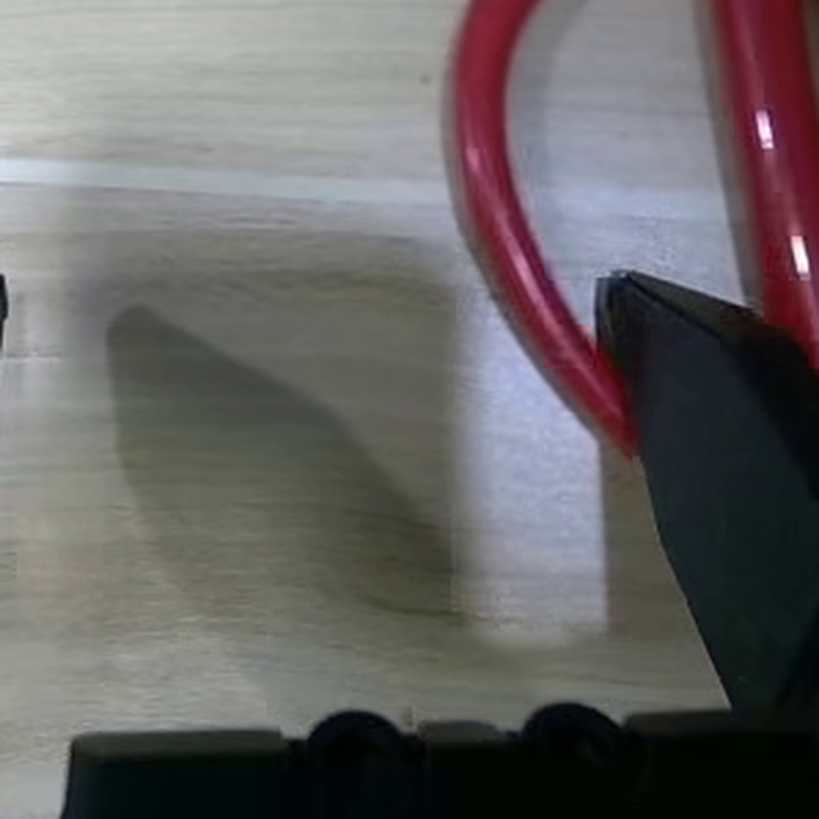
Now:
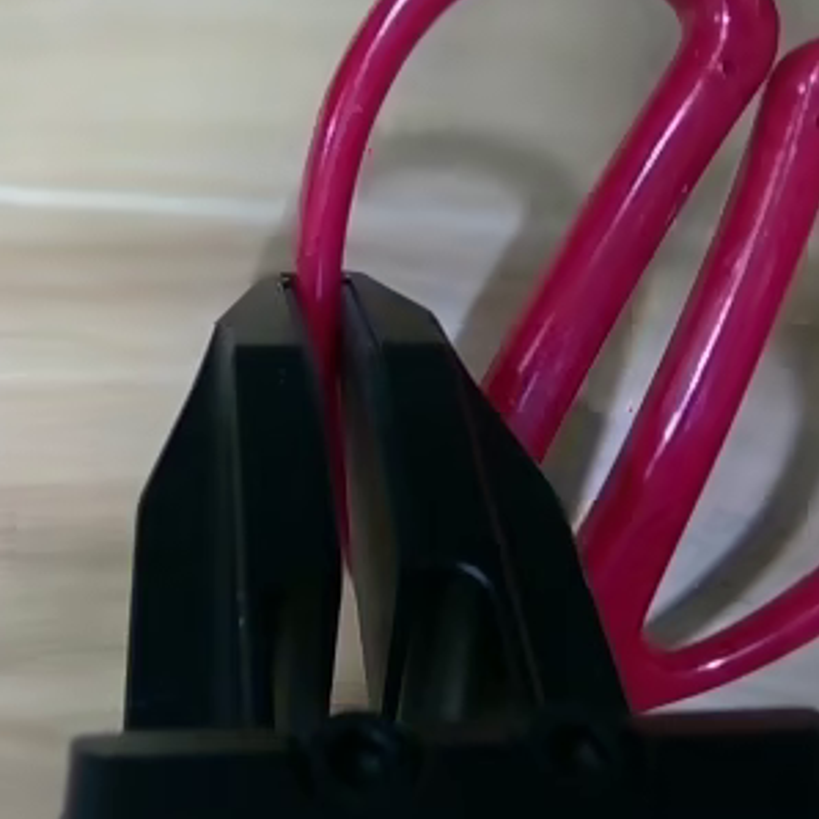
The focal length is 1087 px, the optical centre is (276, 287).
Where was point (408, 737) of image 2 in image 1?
on the gripper
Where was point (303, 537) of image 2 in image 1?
on the gripper
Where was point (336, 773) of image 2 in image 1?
on the gripper
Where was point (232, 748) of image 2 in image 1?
on the gripper
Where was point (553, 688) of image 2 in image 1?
on the gripper
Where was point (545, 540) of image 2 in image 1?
on the gripper
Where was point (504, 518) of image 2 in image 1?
on the gripper
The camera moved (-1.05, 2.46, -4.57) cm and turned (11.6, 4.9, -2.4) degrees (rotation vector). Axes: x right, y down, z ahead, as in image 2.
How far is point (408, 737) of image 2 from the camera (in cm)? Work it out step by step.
In image 1: it moves with the camera, so can't triangulate
Depth ≈ 6.5 cm
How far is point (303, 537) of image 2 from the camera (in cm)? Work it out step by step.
In image 1: it moves with the camera, so can't triangulate
Depth ≈ 8.9 cm
